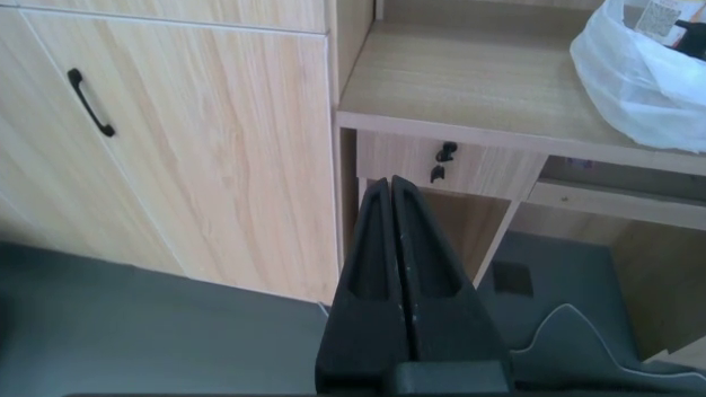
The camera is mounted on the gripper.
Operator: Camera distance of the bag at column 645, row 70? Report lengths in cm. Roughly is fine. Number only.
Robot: 40
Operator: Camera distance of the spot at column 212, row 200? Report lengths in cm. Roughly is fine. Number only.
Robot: 67
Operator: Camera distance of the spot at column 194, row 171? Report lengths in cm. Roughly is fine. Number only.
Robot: 62
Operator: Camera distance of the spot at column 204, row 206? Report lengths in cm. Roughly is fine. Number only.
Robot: 69
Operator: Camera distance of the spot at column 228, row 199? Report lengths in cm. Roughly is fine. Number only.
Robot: 66
